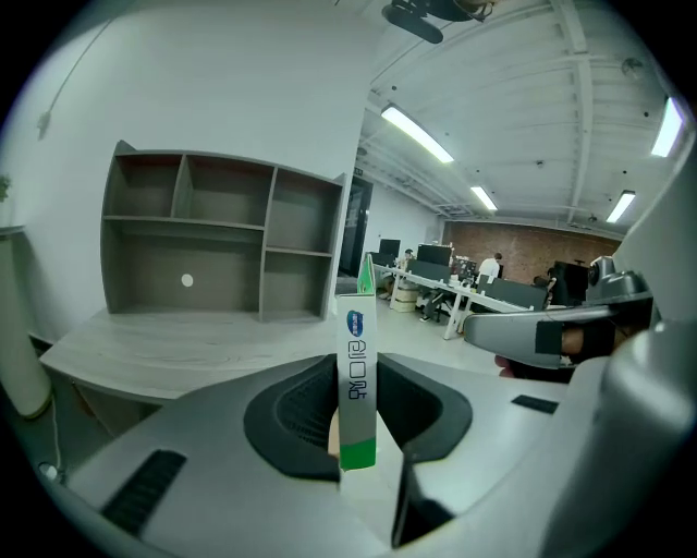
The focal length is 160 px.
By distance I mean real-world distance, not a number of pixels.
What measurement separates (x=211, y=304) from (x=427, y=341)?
2.23 m

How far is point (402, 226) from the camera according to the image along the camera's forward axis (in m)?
4.10

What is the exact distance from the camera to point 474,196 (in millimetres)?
3047

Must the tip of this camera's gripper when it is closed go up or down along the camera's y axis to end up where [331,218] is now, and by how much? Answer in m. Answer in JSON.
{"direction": "up", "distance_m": 0.292}

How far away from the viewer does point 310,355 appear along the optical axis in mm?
430

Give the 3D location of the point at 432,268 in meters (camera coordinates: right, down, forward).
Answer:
(1.243, -0.104, 2.300)

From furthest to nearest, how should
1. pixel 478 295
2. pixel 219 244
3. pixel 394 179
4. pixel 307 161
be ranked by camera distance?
pixel 394 179 > pixel 478 295 > pixel 307 161 > pixel 219 244

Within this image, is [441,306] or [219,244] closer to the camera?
[219,244]

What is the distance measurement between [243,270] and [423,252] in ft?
8.42

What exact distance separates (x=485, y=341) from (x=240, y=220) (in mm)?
710

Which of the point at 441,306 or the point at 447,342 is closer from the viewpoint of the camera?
the point at 447,342

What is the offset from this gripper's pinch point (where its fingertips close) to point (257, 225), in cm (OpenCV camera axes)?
(-35.5, -24.4, 44.8)

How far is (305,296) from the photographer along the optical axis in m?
0.73

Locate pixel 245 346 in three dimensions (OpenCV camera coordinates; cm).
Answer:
(-29.9, 20.3, 40.5)

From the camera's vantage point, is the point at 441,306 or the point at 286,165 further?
the point at 441,306

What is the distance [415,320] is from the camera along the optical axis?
2.54 metres

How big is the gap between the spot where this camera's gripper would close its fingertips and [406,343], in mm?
2028

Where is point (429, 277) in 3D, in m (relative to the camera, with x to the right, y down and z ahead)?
(1.215, 0.027, 2.352)

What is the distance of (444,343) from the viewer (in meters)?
1.92

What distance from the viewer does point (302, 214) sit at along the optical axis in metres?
0.64

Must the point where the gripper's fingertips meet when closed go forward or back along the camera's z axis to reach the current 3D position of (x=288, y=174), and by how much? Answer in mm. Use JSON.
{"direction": "forward", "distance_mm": 400}

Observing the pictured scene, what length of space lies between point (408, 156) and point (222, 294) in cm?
312.8

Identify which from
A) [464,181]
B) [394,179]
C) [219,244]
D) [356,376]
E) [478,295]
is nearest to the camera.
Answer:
[356,376]

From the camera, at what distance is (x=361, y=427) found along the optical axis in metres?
0.08

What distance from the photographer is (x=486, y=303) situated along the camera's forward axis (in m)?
1.58

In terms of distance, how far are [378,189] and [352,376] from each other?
4.10 metres

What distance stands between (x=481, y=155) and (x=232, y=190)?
3.12 metres
